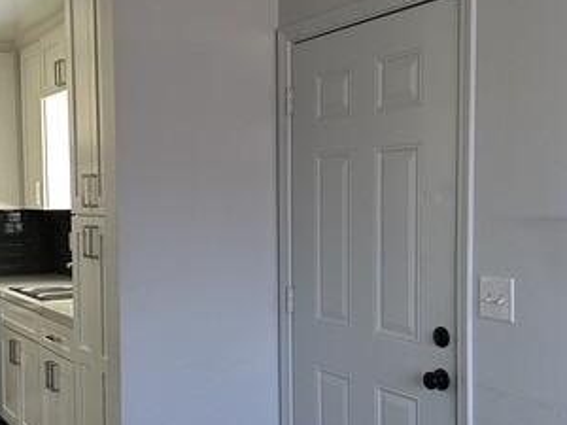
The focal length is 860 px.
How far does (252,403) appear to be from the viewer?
10.6 ft

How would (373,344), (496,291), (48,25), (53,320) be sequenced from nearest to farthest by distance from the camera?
(496,291), (373,344), (53,320), (48,25)

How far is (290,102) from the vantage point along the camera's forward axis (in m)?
3.19

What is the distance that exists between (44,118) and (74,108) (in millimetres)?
1604

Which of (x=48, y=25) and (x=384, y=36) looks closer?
(x=384, y=36)

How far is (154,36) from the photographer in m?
3.02

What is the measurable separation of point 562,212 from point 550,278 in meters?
0.17

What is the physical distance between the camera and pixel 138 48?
2.99 m

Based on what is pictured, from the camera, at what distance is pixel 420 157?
263 cm

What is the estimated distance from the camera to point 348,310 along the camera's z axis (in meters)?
2.94

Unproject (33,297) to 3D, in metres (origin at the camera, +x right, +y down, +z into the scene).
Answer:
(-1.28, 0.43, 4.28)

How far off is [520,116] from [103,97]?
1.46 m

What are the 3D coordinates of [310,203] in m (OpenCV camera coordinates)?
(0.09, -0.03, 3.10)

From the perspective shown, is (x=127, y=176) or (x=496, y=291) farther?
(x=127, y=176)

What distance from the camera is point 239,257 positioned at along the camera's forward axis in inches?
125

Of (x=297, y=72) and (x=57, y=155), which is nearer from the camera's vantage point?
(x=297, y=72)

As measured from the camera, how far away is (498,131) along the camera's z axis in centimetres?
237

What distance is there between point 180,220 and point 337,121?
0.65 meters

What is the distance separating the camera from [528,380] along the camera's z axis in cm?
229

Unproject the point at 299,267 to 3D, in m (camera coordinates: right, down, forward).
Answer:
(0.06, 0.20, 3.17)

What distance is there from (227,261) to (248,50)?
2.58 feet

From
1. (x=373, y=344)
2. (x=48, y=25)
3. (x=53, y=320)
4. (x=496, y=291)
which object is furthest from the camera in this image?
(x=48, y=25)

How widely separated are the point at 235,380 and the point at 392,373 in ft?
2.25
